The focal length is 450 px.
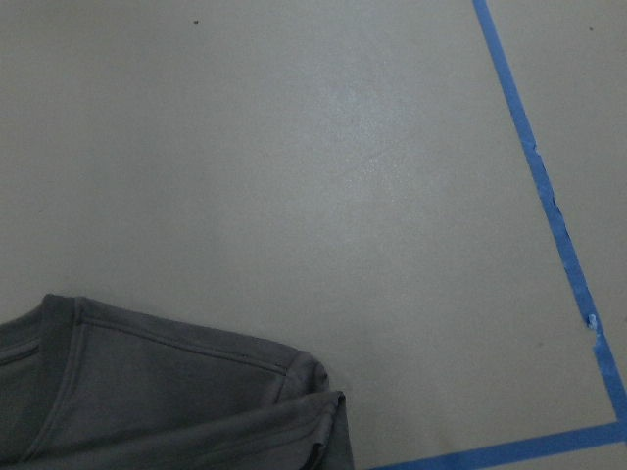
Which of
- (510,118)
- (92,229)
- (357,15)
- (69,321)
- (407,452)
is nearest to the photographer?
(407,452)

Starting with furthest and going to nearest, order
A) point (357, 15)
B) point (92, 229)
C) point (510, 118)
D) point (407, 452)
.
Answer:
point (357, 15), point (510, 118), point (92, 229), point (407, 452)

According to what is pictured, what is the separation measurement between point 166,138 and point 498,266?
0.234 m

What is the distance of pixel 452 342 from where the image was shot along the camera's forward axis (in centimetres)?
26.5

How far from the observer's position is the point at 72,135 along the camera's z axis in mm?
313

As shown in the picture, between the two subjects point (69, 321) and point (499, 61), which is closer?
point (69, 321)

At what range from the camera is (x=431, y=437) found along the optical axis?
24.8cm

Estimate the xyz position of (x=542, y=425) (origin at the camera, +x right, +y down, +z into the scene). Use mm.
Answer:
(125, 106, 249)

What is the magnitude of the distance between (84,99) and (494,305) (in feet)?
1.016

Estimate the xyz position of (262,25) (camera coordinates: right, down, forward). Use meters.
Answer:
(-0.040, -0.157, 0.343)

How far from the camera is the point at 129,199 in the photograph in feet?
0.974

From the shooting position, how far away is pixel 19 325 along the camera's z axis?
0.270 metres

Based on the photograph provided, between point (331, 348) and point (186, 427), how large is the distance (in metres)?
0.091

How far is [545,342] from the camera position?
0.866 ft

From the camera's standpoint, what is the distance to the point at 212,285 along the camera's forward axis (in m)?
0.277

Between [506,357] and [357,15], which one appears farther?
[357,15]

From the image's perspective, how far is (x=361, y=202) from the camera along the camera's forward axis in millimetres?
295

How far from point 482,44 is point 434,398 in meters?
0.252

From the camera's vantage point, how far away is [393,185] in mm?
298

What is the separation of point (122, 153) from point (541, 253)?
0.921ft

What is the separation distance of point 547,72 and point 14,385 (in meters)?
0.402

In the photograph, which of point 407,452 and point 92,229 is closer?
point 407,452

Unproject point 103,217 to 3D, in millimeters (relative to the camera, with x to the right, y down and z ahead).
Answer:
(-136, -10, 293)
